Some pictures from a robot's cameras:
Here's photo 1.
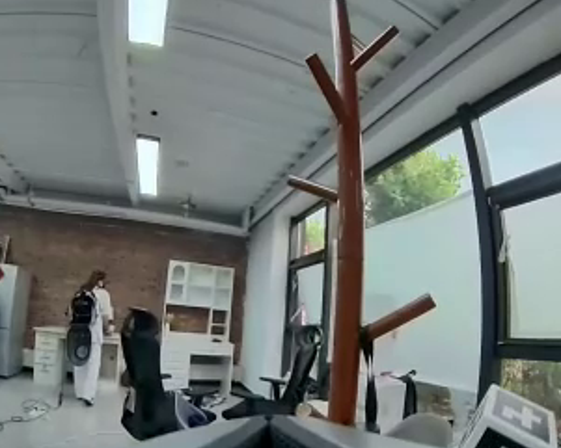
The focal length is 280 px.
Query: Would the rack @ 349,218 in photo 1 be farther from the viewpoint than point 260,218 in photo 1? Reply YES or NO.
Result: NO
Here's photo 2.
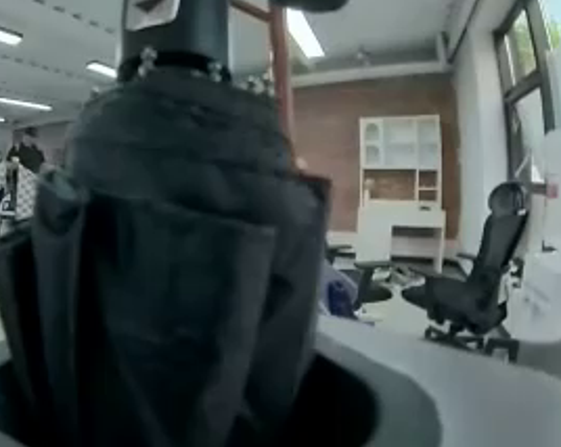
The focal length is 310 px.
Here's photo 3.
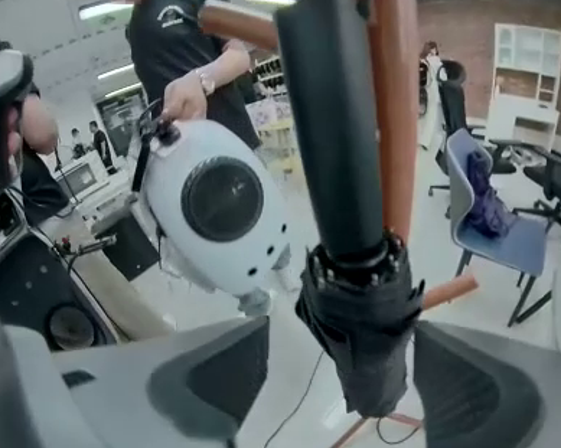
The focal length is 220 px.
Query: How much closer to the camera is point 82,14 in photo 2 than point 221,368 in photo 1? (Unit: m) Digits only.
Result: 1.67
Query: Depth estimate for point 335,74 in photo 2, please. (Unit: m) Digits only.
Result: 4.40
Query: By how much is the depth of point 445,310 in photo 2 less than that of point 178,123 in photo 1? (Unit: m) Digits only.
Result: 0.73
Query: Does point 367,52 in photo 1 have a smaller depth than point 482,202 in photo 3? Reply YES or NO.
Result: YES
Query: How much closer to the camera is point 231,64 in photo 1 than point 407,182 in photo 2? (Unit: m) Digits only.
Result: 2.53
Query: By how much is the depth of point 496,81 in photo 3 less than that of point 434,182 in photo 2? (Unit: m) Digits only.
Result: 2.48
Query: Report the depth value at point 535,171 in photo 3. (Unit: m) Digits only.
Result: 0.86
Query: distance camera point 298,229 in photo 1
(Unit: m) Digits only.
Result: 4.10
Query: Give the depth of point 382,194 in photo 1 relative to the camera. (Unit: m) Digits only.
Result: 2.63
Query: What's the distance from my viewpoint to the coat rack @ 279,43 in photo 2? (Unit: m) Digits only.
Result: 0.45
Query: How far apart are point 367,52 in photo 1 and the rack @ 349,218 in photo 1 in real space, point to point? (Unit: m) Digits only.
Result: 0.27
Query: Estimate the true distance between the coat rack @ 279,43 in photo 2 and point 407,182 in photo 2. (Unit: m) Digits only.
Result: 4.54
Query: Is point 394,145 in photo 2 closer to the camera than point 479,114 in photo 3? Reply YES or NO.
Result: NO
